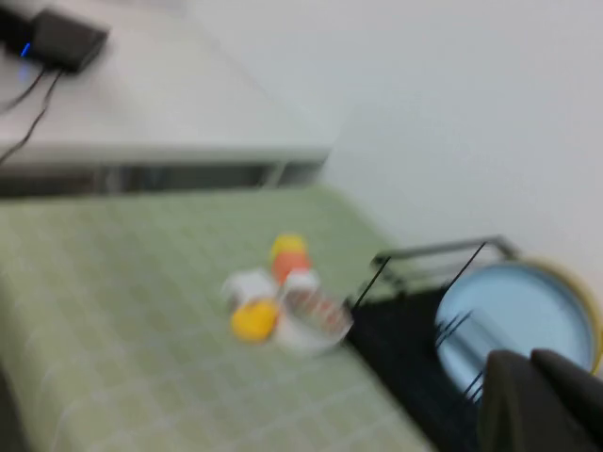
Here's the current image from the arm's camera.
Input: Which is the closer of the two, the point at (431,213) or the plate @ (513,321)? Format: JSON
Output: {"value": "plate @ (513,321)"}
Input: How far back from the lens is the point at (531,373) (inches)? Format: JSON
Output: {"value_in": 4.0}
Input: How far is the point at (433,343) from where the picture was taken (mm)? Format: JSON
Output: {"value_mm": 696}
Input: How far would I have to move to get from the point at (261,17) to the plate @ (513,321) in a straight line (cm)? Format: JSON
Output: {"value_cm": 81.9}
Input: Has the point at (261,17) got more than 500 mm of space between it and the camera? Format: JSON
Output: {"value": true}
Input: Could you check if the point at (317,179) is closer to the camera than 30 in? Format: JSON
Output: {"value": false}
